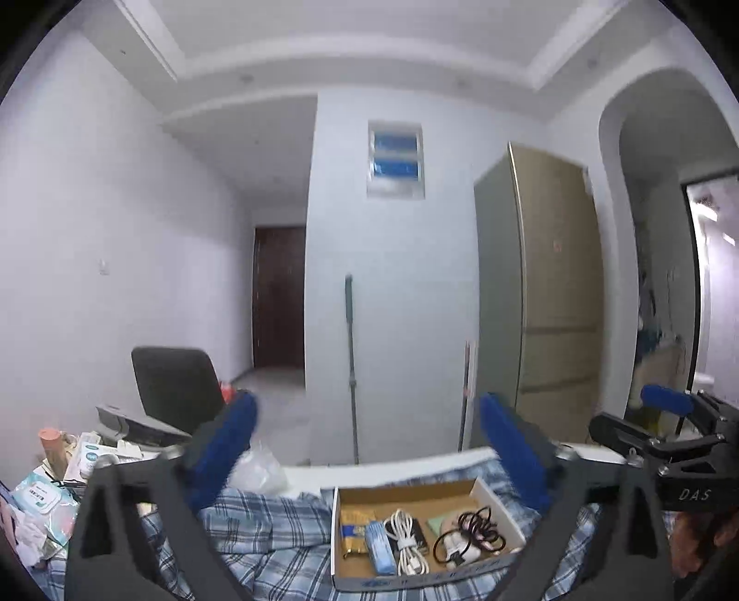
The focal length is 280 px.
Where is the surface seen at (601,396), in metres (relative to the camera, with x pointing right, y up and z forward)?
(1.360, -0.494, 1.197)

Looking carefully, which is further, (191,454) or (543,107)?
(543,107)

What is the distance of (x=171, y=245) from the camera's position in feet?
6.256

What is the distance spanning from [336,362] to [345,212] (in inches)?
31.52

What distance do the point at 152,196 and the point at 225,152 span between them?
92.2cm

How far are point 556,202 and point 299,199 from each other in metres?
3.488

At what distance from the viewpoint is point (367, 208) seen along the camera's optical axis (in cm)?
147.0

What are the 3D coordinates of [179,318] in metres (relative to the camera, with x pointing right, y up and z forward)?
(-1.681, -0.058, 2.118)

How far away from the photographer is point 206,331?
2.641 metres

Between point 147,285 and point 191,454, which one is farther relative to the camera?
point 147,285

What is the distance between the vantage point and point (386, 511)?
370mm

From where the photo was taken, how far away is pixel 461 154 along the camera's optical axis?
1.491m

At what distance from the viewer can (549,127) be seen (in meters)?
1.520

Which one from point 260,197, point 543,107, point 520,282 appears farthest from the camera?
point 260,197

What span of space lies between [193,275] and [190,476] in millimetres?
2839

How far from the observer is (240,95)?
1388 mm

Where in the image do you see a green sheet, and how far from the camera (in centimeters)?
[436, 524], 32.8 centimeters

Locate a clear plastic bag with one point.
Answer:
(260, 471)

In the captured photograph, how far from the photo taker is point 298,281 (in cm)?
403.8

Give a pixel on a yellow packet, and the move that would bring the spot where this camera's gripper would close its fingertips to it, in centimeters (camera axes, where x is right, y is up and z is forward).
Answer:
(353, 531), offset (-2.2, -26.4, 17.2)

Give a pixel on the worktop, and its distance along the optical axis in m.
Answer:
[314,471], 0.498 m
